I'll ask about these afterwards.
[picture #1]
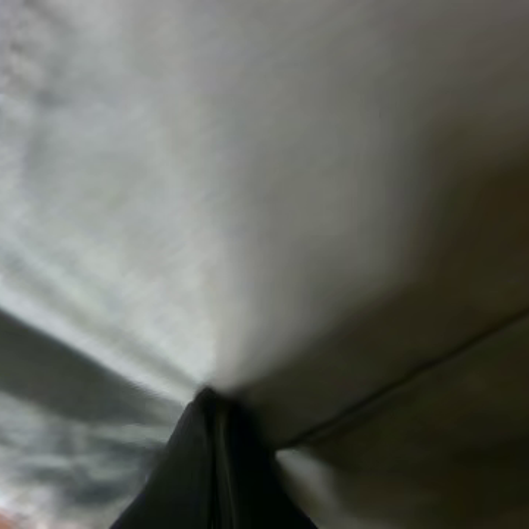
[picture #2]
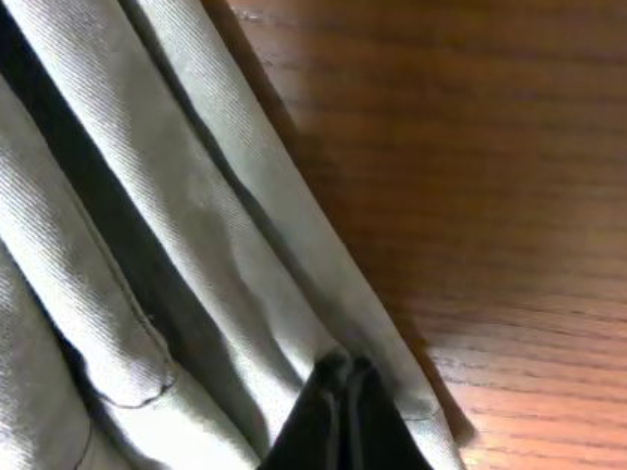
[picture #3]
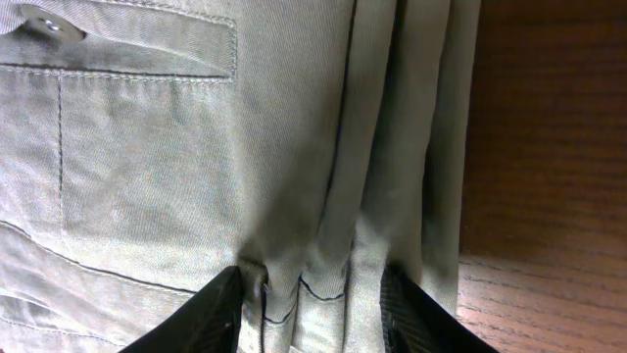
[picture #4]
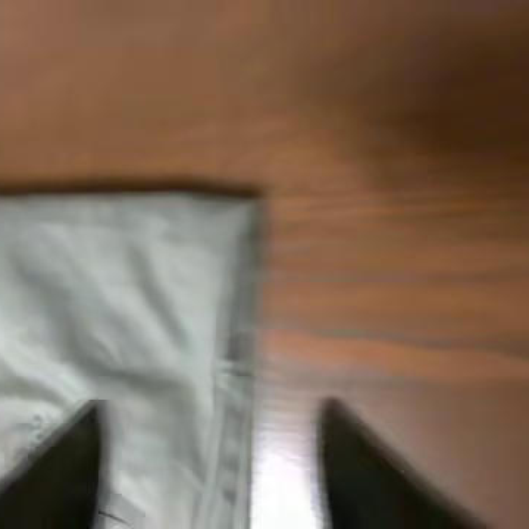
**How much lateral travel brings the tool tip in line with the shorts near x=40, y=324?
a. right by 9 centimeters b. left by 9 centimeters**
b.

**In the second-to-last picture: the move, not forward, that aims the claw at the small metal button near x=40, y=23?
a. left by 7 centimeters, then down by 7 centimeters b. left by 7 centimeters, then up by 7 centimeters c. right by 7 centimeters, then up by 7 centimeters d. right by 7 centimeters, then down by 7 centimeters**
b.

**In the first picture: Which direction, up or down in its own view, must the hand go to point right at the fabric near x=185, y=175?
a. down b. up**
b.

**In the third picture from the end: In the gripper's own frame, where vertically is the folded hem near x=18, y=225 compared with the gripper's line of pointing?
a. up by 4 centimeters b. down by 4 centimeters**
a.

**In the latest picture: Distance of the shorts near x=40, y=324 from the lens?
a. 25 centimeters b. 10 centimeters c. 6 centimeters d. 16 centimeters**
a.

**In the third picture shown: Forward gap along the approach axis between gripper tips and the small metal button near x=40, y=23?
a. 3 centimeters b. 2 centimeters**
b.

